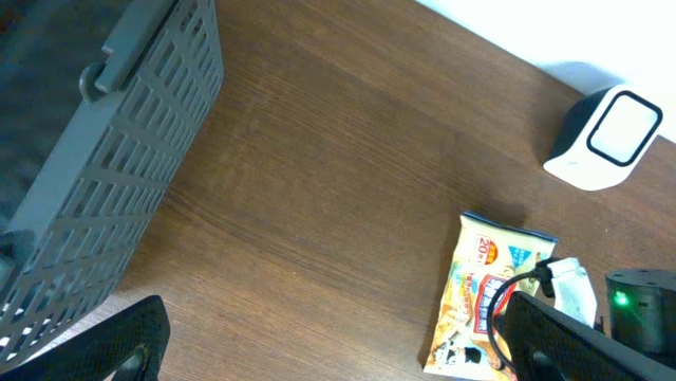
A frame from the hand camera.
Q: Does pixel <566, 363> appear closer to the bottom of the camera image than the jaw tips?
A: Yes.
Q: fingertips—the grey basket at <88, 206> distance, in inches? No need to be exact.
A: approx 9 in
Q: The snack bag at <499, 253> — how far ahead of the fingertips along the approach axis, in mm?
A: About 301 mm, forward only.
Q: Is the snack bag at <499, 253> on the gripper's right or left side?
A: Hmm, right.
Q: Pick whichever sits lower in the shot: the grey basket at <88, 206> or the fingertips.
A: In the shot, the fingertips appear lower than the grey basket at <88, 206>.
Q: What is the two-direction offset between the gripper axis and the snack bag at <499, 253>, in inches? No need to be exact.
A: The gripper should go 8 in to the right and 8 in down.
